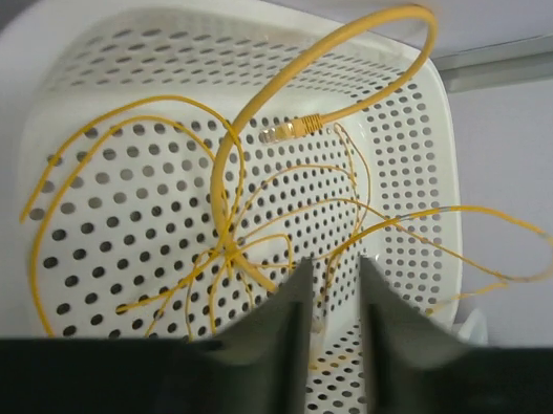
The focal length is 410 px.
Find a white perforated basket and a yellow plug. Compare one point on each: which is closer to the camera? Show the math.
White perforated basket: at (110, 42), depth ≈ 13.9 cm
Yellow plug: at (304, 126), depth ≈ 28.3 cm
Depths: 13.9 < 28.3
Closer: white perforated basket
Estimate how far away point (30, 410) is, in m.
0.030
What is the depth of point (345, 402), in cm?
27.7
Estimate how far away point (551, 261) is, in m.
0.380
